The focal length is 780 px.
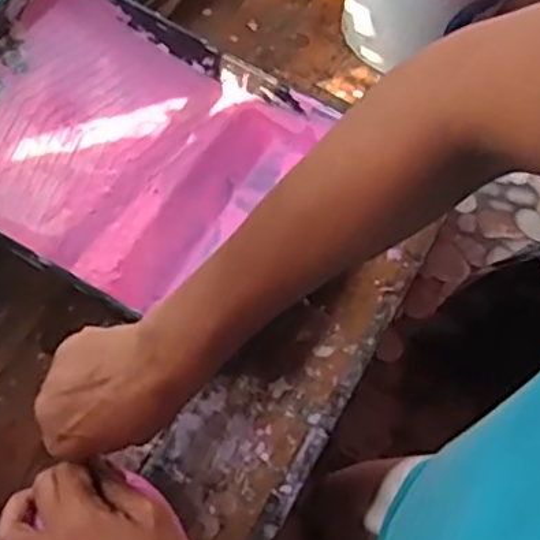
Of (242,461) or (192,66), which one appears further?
(192,66)

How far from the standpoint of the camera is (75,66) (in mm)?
759

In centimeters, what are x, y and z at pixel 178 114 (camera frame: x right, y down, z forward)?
(-9.0, -15.4, 75.8)

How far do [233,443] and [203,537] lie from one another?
75 mm

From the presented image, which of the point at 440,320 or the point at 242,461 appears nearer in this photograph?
the point at 242,461

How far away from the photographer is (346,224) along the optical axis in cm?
36.7

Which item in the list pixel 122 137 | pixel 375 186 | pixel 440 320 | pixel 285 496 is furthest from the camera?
pixel 440 320

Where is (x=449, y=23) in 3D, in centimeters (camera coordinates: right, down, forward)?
(19.2, -26.4, 81.1)

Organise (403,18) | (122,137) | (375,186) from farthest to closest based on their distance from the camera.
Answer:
(403,18)
(122,137)
(375,186)

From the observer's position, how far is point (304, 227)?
1.222 ft

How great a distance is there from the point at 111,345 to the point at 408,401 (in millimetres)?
1060

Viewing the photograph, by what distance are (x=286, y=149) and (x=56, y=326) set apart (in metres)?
0.282

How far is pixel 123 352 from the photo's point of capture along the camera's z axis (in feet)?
1.439

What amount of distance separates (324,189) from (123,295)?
0.368 m

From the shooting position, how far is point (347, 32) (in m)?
0.897

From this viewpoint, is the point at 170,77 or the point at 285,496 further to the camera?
the point at 170,77

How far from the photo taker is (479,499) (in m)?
0.310

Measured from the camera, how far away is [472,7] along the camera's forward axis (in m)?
0.779

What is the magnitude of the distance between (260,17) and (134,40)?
0.209 meters

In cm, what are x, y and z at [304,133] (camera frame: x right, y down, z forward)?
(3.4, -13.8, 77.6)

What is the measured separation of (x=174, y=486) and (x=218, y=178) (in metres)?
0.286

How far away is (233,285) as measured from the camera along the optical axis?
1.303 feet

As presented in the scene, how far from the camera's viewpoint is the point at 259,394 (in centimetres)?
68.3
